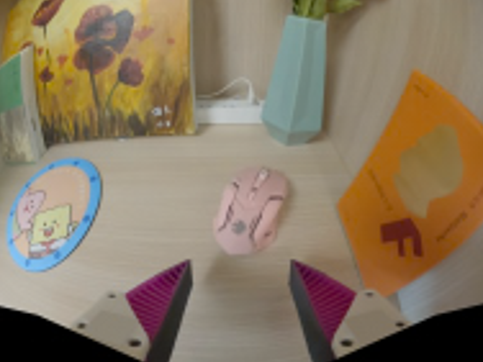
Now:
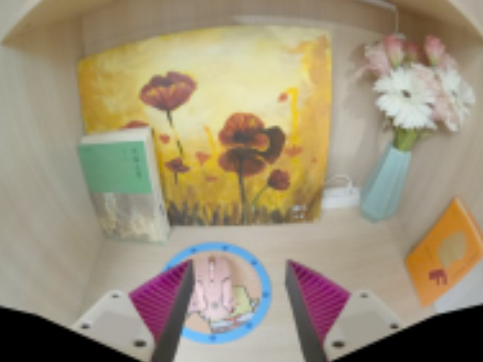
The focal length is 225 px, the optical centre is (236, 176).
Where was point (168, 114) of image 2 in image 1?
[44, 28]
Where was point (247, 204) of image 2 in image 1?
[101, 108]
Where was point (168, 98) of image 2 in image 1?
[46, 15]
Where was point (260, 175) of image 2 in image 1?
[110, 69]
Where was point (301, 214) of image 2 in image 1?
[167, 120]
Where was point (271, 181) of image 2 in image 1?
[121, 74]
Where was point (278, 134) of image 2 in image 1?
[126, 17]
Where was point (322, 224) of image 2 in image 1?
[202, 139]
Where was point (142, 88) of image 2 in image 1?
[34, 14]
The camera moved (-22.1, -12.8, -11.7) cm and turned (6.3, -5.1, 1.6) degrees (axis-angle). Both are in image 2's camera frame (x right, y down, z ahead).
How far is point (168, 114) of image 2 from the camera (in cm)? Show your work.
Match in image 1: (44, 28)
Lens distortion: too large to triangulate
Depth ~ 38.5 cm
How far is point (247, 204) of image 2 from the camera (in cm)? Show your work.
Match in image 1: (101, 108)
Lens distortion: too large to triangulate
Depth ~ 46.1 cm
